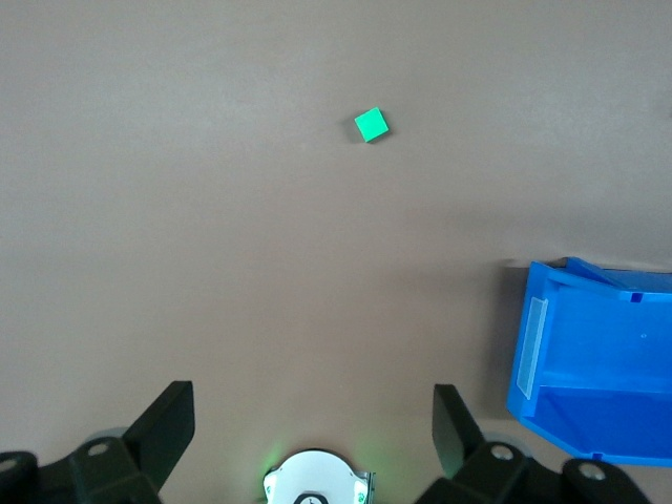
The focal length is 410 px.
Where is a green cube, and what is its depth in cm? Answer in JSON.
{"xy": [372, 125], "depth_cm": 54.6}
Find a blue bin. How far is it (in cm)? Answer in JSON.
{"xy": [591, 387], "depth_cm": 64.2}
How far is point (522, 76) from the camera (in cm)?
53.4
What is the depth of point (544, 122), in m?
0.546
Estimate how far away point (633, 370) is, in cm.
63.0
